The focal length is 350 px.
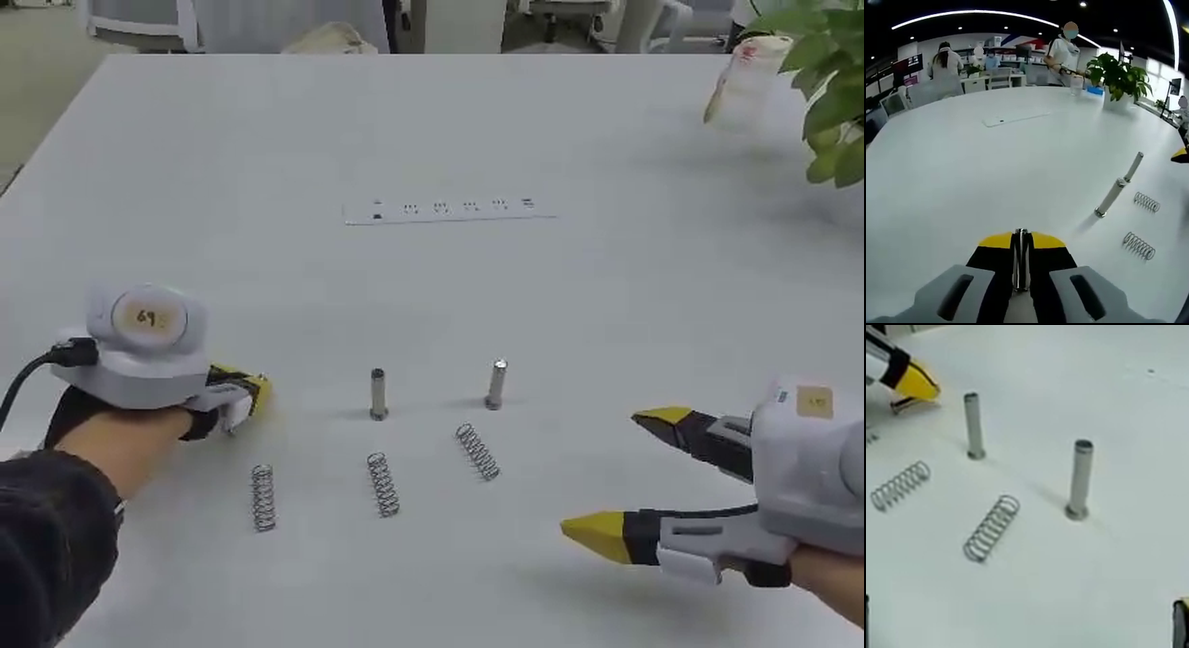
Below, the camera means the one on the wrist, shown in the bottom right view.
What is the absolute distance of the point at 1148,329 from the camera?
29.04 inches

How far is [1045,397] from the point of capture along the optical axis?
0.404 metres

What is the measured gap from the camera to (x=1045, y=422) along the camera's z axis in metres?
0.355

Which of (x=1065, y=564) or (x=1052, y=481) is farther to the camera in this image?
(x=1052, y=481)

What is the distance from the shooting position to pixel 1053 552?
8.66 inches

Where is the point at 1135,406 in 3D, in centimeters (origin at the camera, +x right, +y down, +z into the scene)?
(12.9, -9.3, 38.9)

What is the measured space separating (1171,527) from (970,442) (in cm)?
17.8

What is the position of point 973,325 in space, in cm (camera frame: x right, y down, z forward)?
(-12.2, -36.3, 72.0)

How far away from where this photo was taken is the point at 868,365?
0.292m

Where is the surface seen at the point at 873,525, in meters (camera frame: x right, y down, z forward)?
(-0.111, 0.030, 0.233)

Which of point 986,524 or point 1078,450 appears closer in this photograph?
point 1078,450

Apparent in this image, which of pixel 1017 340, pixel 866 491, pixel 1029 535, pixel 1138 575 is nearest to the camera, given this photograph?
pixel 1138 575

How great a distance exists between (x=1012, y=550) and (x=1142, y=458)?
15.5 centimetres

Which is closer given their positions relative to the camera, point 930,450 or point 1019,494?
point 1019,494

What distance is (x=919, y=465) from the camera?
0.952ft

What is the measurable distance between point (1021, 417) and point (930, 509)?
0.519 ft

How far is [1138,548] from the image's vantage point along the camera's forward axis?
220 millimetres

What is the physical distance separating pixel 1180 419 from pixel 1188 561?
0.699ft

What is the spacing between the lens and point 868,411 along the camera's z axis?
0.377 meters

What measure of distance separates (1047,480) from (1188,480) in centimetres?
12.3

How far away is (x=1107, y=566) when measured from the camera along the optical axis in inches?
8.26

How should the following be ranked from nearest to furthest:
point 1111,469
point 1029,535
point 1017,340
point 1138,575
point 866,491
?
1. point 1138,575
2. point 1029,535
3. point 866,491
4. point 1111,469
5. point 1017,340

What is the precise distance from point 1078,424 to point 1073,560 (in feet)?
0.587
